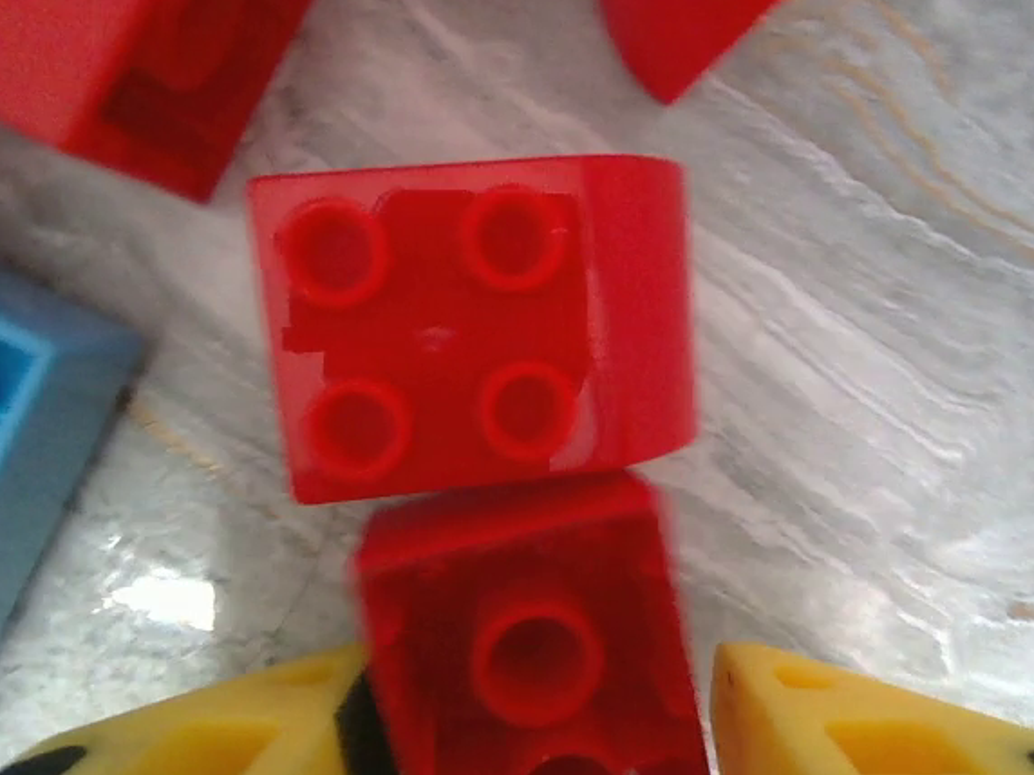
Quick check: the red lego @ (481, 324) wider than 7 cm? Write 1 for yes and 0 for no. -> 0
What depth does the camera see the glossy red brick @ (134, 74) at? -> 6 cm
Give me a length estimate for the red lego @ (481, 324). -> 4 cm
What's the depth to the light blue lego @ (42, 364)? -> 6 cm
